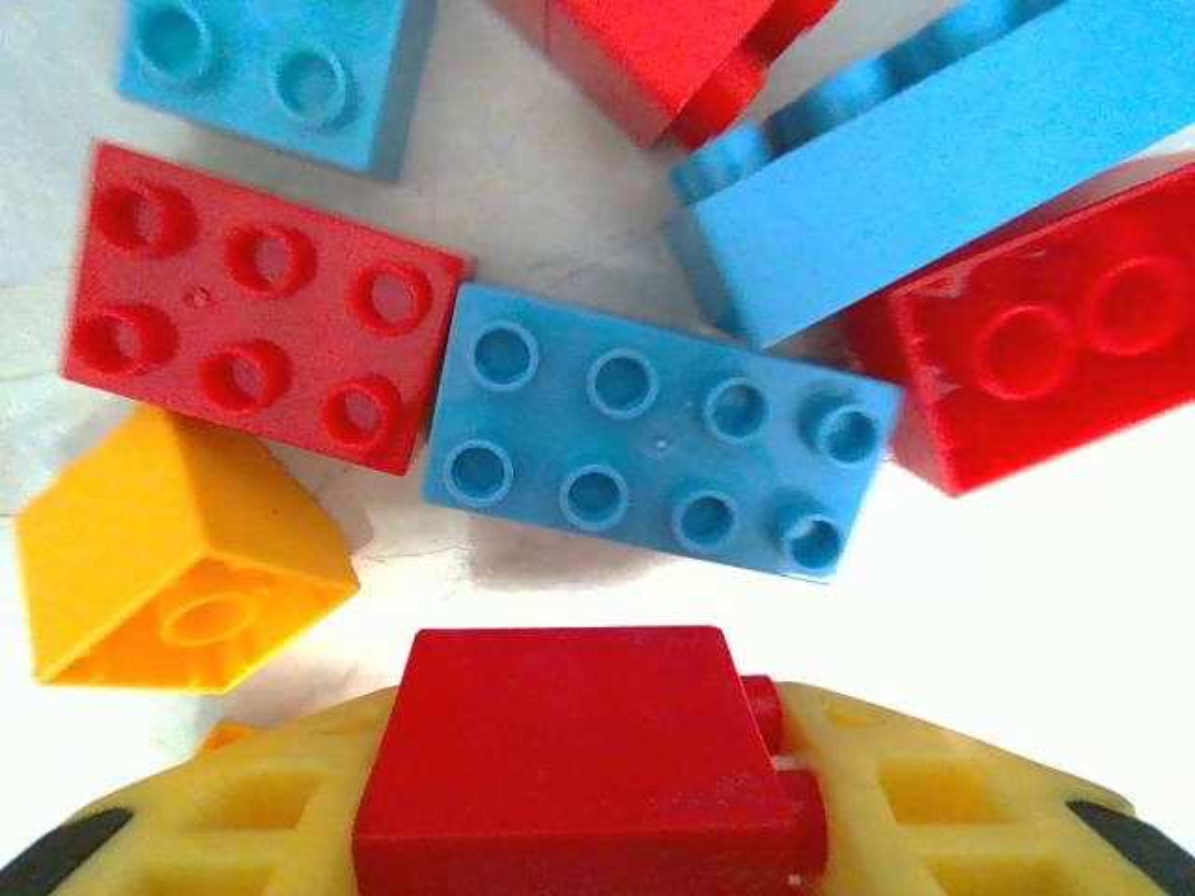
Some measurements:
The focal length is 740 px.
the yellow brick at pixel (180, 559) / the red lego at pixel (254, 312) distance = 3.3 centimeters
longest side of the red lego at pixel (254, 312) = 4.7 centimeters
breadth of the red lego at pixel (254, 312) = 3.1 centimeters
